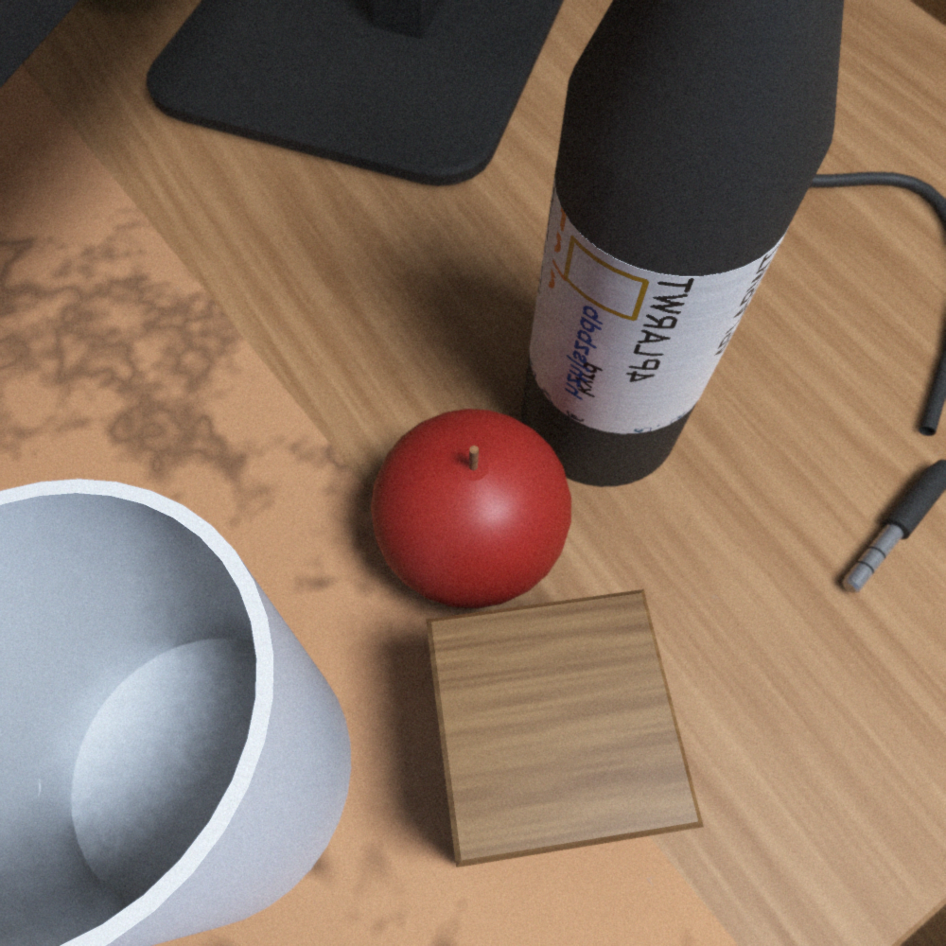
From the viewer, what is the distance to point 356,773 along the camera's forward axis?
0.240 m

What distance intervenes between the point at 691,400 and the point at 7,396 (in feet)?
0.821

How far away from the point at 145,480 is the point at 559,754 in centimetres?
18.0

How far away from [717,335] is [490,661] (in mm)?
106

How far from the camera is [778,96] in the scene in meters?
0.150

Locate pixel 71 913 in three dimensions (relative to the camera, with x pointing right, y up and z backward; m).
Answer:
(-0.095, -0.104, -0.186)

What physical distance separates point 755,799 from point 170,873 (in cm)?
18.1

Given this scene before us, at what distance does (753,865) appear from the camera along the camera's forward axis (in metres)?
0.233

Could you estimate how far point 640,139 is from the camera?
160 millimetres

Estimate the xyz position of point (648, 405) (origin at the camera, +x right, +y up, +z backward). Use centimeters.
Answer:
(5.3, 2.0, -23.6)

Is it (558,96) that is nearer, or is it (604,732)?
(604,732)

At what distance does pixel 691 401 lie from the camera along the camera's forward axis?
0.247 m

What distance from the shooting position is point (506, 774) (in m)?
0.186

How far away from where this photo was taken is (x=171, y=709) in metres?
0.244

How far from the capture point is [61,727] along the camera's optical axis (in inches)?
8.85

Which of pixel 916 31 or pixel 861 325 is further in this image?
pixel 916 31

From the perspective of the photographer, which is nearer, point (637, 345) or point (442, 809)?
point (637, 345)
